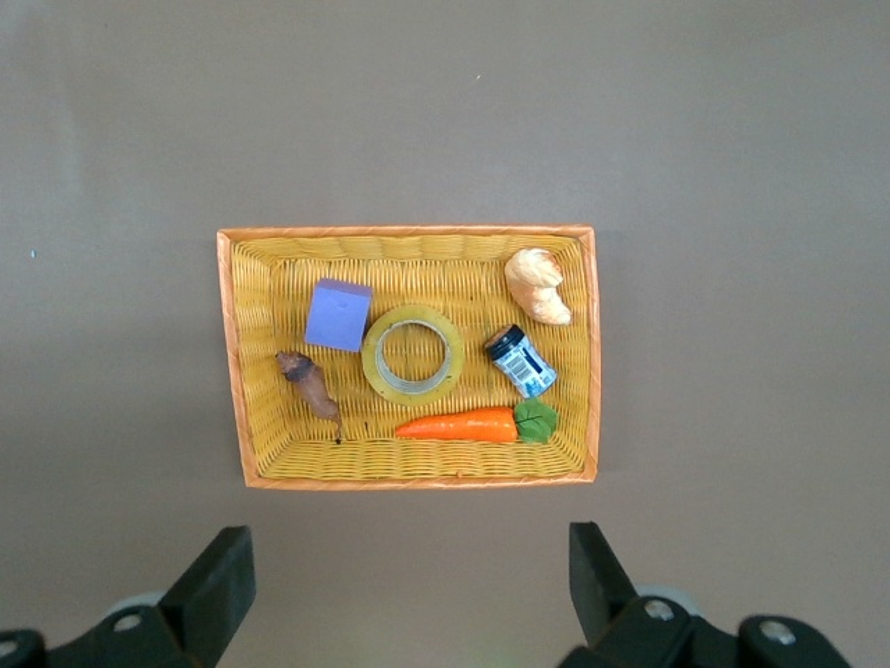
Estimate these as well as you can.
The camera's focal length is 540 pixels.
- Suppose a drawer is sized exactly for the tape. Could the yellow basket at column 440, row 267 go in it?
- no
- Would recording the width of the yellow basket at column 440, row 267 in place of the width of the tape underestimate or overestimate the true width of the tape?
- overestimate
